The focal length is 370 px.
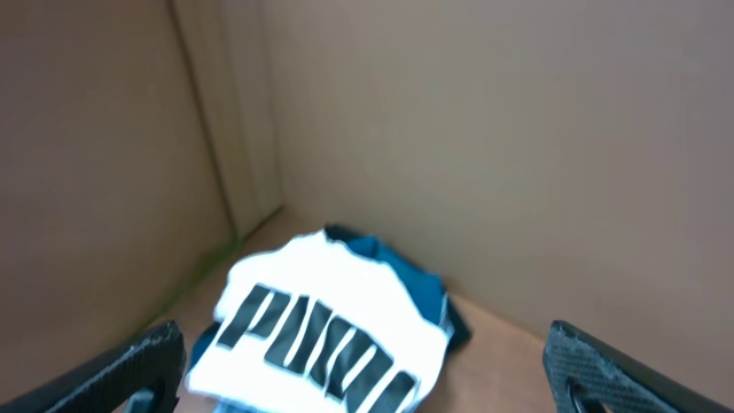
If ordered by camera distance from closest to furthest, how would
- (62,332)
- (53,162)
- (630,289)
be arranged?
(53,162), (630,289), (62,332)

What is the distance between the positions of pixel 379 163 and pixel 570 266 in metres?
0.269

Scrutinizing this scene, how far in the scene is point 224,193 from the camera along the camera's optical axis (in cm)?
59.0

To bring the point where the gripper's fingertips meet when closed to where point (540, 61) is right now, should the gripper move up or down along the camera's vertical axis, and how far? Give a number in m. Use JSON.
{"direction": "up", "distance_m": 0.160}

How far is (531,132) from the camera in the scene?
0.363 meters

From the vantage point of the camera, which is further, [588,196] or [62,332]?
[62,332]

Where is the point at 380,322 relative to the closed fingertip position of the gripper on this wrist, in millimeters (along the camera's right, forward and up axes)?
(15, 316, -94)

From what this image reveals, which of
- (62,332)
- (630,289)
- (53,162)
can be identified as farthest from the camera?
(62,332)

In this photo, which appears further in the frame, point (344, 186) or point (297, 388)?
point (344, 186)

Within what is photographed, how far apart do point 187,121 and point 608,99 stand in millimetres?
472

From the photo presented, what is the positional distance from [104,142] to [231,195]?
0.211 m

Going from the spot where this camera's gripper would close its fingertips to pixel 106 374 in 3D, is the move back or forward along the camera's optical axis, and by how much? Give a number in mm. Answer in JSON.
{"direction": "back", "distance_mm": 28}

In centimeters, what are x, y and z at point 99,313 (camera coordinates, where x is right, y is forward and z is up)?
(-35.6, 48.7, -14.1)

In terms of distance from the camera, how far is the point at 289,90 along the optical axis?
1.720ft

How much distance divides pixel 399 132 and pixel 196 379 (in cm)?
35.5

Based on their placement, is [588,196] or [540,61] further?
[588,196]

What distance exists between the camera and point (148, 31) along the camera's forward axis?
1.319 ft

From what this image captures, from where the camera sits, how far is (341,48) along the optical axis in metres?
0.435

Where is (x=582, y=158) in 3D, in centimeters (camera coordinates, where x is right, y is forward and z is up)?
(20.3, 35.0, 4.6)

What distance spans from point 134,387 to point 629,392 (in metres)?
0.095

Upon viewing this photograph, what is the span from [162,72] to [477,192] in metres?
0.397

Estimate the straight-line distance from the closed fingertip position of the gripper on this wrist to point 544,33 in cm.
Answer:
31.4

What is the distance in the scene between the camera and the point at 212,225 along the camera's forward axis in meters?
0.600

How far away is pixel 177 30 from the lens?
1.401ft

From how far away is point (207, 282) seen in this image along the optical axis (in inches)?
23.94

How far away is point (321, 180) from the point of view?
24.00 inches

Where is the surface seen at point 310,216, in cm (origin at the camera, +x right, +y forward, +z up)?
(-10.7, 69.6, -1.7)
